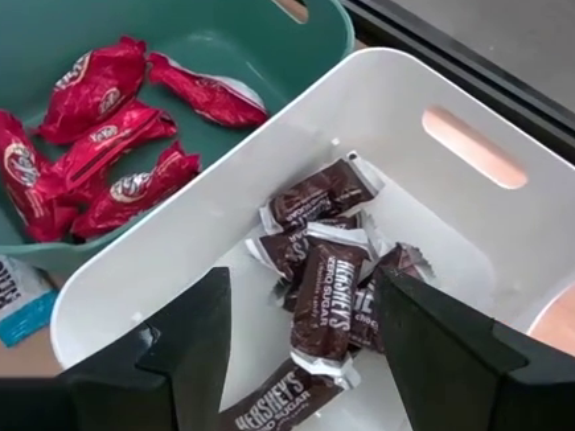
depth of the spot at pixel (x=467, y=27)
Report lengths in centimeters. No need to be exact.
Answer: Approx. 162 cm
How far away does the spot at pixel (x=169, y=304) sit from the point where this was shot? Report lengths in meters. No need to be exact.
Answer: Approx. 0.08 m
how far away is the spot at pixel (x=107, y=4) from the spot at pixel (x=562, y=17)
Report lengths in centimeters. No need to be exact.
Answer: Approx. 194 cm
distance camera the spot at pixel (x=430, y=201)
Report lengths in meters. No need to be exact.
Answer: Approx. 0.25 m
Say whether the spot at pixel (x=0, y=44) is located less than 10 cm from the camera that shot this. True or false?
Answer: False
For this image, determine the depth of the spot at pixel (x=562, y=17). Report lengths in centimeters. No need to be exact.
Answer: Approx. 167 cm
